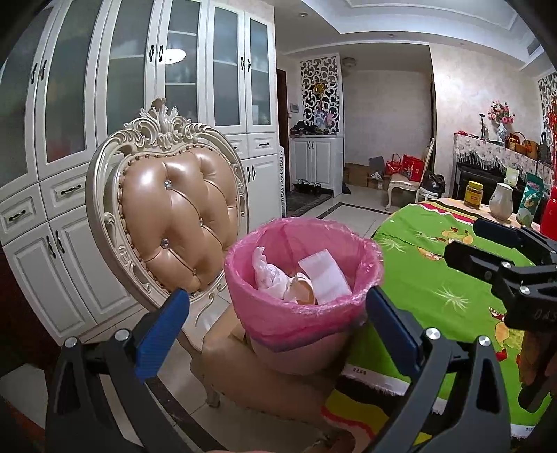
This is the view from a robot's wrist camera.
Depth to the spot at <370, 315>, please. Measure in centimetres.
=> The depth is 10.1 cm.
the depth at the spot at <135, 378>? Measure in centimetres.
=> Its depth is about 4.4 cm.
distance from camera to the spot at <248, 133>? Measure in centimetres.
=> Maybe 161.6 cm.
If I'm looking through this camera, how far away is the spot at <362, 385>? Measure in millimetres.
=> Roughly 201 mm from the viewpoint.
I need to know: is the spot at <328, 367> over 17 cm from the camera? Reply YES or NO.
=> YES
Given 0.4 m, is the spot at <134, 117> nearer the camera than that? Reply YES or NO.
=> NO
